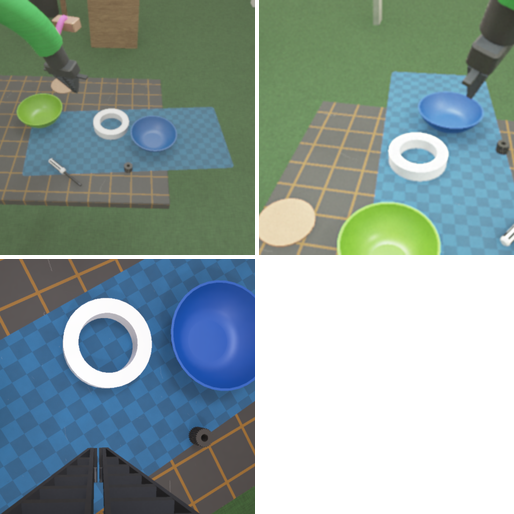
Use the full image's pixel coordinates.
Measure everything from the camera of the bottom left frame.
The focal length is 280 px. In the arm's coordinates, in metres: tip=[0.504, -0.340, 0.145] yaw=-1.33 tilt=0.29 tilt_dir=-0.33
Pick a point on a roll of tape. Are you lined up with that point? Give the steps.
Roll of tape: pixel (121, 316)
Spot straight below the gripper: (73, 420)
Offset right in the image ≈ 0.062 m
Offset up in the image ≈ 0.132 m
Image right, in the arm's axes = (cos(yaw), sin(yaw)) = (cos(-1.33), sin(-1.33)) = (0.238, -0.971)
Image up, in the arm's axes = (-sin(yaw), cos(yaw)) = (0.971, 0.238)
Move = offset right · image right + offset up · image up = 0.062 · (0.238, -0.971) + 0.132 · (0.971, 0.238) = (0.143, -0.029) m
Target = tip + move = (0.504, -0.340) + (0.143, -0.029) = (0.647, -0.369) m
Length of the move = √(0.143² + (-0.029)²) = 0.146 m
Lined up (within 0.02 m)? 0.146 ≥ 0.02, so no
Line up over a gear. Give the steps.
Gear: pixel (199, 439)
Spot straight below the gripper: (73, 420)
Offset right in the image ≈ 0.165 m
Offset up in the image ≈ -0.029 m
Image right, in the arm's axes = (cos(yaw), sin(yaw)) = (cos(-1.33), sin(-1.33)) = (0.238, -0.971)
Image up, in the arm's axes = (-sin(yaw), cos(yaw)) = (0.971, 0.238)
Move = offset right · image right + offset up · image up = 0.165 · (0.238, -0.971) + (-0.029) · (0.971, 0.238) = (0.011, -0.167) m
Target = tip + move = (0.504, -0.340) + (0.011, -0.167) = (0.515, -0.507) m
Length of the move = √(0.011² + (-0.167)²) = 0.167 m
Lined up already (within 0.02 m)? 0.167 ≥ 0.02, so no
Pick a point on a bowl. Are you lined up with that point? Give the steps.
Bowl: pixel (222, 335)
Spot straight below the gripper: (73, 420)
Offset right in the image ≈ 0.213 m
Offset up in the image ≈ 0.113 m
Image right, in the arm's axes = (cos(yaw), sin(yaw)) = (cos(-1.33), sin(-1.33)) = (0.238, -0.971)
Image up, in the arm's axes = (-sin(yaw), cos(yaw)) = (0.971, 0.238)
Move = offset right · image right + offset up · image up = 0.213 · (0.238, -0.971) + 0.113 · (0.971, 0.238) = (0.160, -0.180) m
Target = tip + move = (0.504, -0.340) + (0.160, -0.180) = (0.664, -0.520) m
Length of the move = √(0.160² + (-0.180)²) = 0.241 m
Lined up (within 0.02 m)? 0.241 ≥ 0.02, so no
